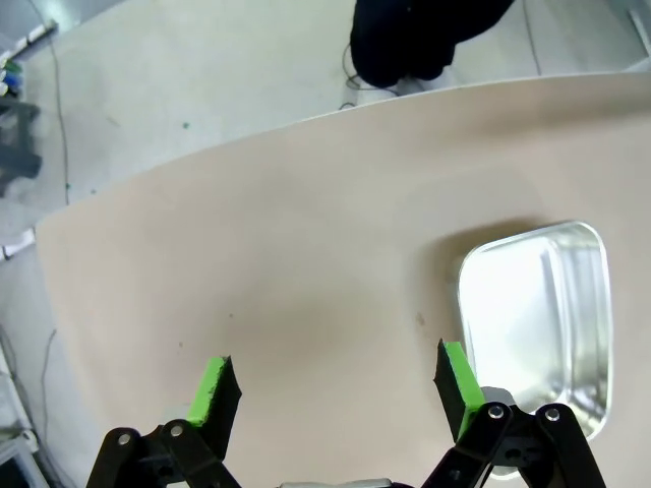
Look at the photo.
How far back from the lens is the surface at (379,138)? about 27.3 cm
Depth to the surface at (43,379), please. about 116.9 cm
Find the depth of the surface at (528,94). about 27.3 cm
Estimate how far from the lens the surface at (162,409) is. about 27.7 cm
How much is the distance from the surface at (43,379) to the surface at (351,418)? about 156.9 cm
Range to the surface at (32,214)? about 118.6 cm
What is the distance between the surface at (379,138) and the surface at (528,94), measured point to point? about 14.7 cm
